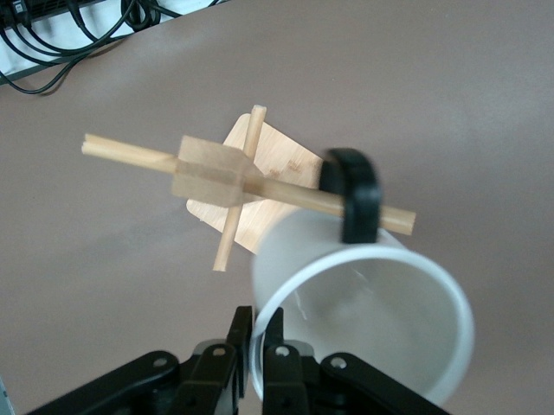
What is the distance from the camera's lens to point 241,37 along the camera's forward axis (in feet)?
1.539

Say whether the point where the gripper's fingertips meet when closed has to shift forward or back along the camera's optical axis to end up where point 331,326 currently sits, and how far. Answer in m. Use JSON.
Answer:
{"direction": "forward", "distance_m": 0.048}

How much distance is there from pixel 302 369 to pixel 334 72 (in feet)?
1.444

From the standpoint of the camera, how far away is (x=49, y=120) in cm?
48.1

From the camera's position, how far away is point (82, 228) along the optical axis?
48.7 cm

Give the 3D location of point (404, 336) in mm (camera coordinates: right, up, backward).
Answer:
(68, -69, -183)

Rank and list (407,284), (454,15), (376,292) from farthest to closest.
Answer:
(454,15) → (376,292) → (407,284)

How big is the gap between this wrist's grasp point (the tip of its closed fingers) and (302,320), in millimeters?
54

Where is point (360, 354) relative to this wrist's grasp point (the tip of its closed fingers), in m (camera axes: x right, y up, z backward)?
(0.057, -0.021, -0.031)

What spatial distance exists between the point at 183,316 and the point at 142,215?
15.8cm

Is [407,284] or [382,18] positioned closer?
[407,284]

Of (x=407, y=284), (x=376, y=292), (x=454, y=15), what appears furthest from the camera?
(x=454, y=15)

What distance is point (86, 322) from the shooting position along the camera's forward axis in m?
0.492

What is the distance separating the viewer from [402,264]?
0.188 metres

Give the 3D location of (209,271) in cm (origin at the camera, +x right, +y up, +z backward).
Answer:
(-10.1, -8.6, -48.4)

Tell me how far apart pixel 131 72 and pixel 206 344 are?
46.8cm

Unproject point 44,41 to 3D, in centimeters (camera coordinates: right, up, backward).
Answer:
(-33.9, 24.6, -48.0)

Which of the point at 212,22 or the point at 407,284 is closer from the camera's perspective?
the point at 407,284

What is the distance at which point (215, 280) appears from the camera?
485mm

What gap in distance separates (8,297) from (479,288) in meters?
0.688

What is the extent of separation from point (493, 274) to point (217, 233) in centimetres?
39.8

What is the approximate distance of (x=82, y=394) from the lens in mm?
94

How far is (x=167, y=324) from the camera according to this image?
0.489m

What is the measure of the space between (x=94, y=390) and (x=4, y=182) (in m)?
0.532

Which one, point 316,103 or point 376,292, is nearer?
point 376,292

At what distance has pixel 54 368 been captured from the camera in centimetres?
49.7

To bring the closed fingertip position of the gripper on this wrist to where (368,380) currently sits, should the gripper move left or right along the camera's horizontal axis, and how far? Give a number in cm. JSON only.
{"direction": "right", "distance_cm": 3.7}
